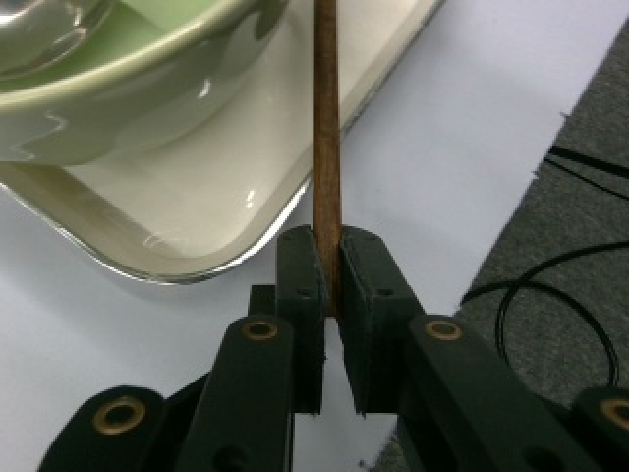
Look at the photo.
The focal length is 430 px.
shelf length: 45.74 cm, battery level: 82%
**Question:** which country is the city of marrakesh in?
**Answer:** marrakesh is in morocco.

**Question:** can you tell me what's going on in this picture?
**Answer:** a black gripper is holding a thin brown stick over a white surface, next to a cream tray with a green bowl that has a shiny metal object in it, and there are cables on the grey carpet to the right.

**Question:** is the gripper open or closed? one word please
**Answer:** closed

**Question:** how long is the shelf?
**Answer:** 45.74 cm

**Question:** Tell me how far into the scene the white square dish located at [197, 207] sits, measured from the camera. In centimetres, please.
**Answer:** Roughly 12 centimetres.

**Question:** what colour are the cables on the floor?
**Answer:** black

**Question:** How far does the pale green bowl located at [71, 109] lie from the point of view of this shot? In centimetres, please.
**Answer:** Roughly 6 centimetres.

